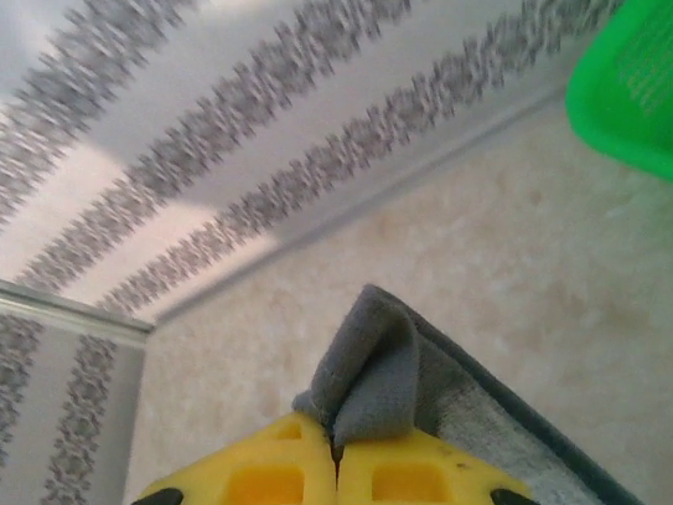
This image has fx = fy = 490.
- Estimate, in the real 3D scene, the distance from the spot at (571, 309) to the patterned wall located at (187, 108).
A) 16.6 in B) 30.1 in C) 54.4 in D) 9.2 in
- A
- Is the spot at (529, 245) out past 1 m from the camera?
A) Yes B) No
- B
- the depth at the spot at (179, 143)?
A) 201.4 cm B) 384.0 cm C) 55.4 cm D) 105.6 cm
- C
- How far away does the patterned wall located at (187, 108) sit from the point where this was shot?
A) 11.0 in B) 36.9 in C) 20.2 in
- C
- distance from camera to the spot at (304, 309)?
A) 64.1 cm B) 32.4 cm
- A
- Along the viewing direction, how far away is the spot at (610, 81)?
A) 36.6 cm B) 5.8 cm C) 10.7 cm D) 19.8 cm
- A
